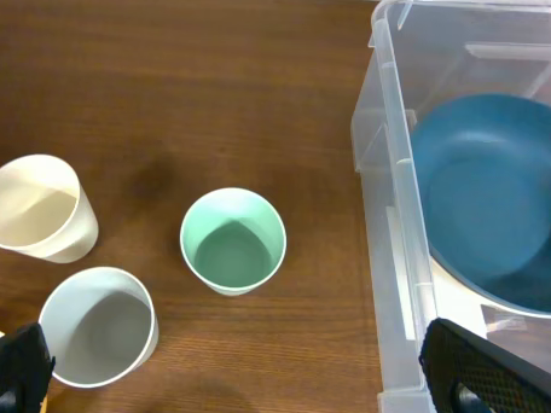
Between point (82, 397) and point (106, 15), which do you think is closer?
point (82, 397)

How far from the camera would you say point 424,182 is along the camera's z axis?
379mm

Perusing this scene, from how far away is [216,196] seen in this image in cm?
29.6

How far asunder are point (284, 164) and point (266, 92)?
9.5 cm

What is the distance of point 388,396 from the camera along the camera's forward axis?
1.044ft

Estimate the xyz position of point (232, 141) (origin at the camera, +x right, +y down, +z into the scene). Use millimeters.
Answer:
(-46, -68, 412)

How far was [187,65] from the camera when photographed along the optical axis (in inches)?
17.61

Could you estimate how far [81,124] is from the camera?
40.2cm

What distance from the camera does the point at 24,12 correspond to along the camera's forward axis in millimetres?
457

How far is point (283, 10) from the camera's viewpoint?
497 mm

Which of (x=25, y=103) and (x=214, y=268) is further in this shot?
(x=25, y=103)

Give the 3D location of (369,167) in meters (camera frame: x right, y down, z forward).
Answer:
(0.087, -0.037, 0.379)

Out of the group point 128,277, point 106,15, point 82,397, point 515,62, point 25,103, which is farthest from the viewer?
point 106,15

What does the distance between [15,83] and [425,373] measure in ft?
1.609

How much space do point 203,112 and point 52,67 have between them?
18.8 cm

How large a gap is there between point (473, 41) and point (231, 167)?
243mm

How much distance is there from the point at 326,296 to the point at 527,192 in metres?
0.214

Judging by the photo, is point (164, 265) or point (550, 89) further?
point (550, 89)

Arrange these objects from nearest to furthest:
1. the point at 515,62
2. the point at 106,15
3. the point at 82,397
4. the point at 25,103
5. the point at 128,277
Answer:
the point at 128,277
the point at 82,397
the point at 515,62
the point at 25,103
the point at 106,15

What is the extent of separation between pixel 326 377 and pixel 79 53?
0.436m

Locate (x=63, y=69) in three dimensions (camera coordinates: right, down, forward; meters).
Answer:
(-0.245, -0.158, 0.429)

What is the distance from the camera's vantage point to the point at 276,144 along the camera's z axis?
0.416m

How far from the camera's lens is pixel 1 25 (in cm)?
44.5
